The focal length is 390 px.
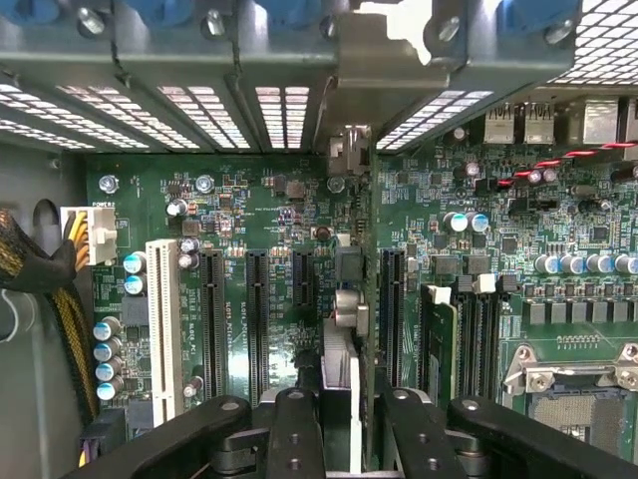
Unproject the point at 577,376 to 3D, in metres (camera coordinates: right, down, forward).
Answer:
(0.129, 0.066, 0.192)

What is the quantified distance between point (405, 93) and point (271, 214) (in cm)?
10.5

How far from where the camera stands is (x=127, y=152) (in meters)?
0.169

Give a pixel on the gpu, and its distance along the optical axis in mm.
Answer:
(359, 310), 130 mm

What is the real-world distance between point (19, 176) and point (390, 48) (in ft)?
0.461

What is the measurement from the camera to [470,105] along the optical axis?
96 millimetres

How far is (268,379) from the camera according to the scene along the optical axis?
184 millimetres

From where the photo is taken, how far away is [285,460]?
0.250ft

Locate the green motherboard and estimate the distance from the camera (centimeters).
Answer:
(260,210), 17.8 centimeters

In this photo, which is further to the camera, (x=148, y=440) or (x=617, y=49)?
(x=617, y=49)

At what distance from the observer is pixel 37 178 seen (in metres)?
0.150

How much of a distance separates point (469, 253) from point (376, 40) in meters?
0.138

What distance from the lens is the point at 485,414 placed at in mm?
96

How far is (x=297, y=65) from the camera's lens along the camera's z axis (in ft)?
0.230

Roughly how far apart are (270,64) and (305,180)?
0.109m

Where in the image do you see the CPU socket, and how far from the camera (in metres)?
(578, 379), 0.193 metres

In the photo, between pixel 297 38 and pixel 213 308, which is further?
pixel 213 308

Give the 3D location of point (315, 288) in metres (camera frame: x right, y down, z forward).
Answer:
(-0.001, 0.021, 0.182)

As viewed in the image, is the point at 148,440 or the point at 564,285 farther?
the point at 564,285

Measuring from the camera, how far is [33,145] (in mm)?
141
